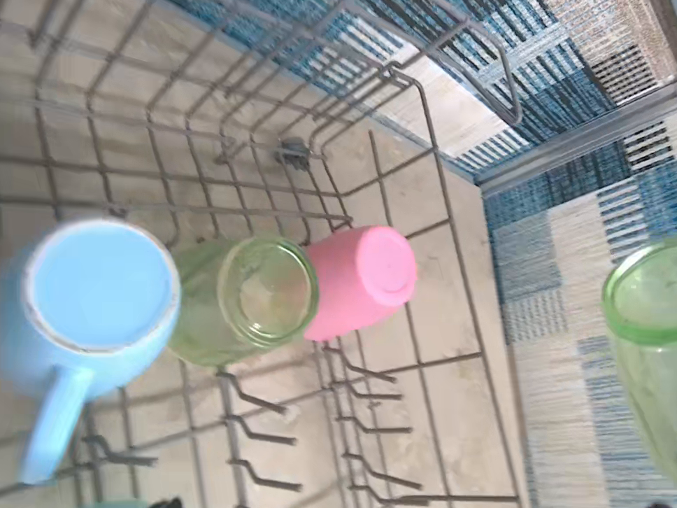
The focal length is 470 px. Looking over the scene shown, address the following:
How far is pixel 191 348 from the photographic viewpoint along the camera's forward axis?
1.031 ft

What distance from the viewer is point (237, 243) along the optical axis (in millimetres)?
282

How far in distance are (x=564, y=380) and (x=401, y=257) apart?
19.95 inches

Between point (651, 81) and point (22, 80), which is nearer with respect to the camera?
point (22, 80)

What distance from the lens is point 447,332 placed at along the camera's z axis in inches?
24.83

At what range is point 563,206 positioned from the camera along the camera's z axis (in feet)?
2.466

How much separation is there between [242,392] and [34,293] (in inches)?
7.70

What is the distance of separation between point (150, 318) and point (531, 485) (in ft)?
2.327

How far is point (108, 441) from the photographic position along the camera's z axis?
1.090 ft

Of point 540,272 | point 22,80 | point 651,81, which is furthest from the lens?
point 540,272

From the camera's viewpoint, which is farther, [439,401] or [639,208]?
[639,208]

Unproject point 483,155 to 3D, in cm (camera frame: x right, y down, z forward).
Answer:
(25.3, -16.0, 78.8)

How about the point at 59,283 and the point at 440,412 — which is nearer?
the point at 59,283

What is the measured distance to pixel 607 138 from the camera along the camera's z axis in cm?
69.2

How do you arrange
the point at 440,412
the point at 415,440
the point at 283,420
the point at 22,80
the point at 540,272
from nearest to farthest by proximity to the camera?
1. the point at 22,80
2. the point at 283,420
3. the point at 415,440
4. the point at 440,412
5. the point at 540,272

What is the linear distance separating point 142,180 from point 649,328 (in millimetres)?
366

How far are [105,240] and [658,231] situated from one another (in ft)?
2.310

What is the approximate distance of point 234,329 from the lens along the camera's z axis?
27.2 centimetres

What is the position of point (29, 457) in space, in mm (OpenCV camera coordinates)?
(-133, 84, 229)

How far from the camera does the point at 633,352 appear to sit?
0.586ft

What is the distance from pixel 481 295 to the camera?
725 mm

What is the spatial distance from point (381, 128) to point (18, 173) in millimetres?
427

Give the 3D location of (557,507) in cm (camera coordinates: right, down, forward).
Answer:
(34.0, 36.9, 68.0)
